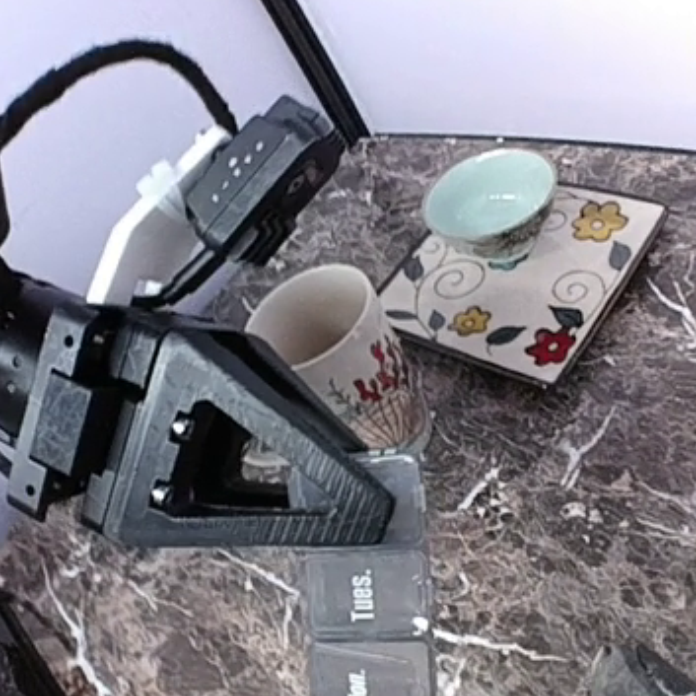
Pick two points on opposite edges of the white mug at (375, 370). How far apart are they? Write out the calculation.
Actual span ≈ 14.7 cm
Opposite edges: (284, 282), (430, 423)
Span in the image = √((430 − 284)² + (423 − 282)²) = 203 px
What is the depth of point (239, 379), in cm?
18.8
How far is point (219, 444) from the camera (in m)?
0.232
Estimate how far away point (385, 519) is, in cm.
18.6
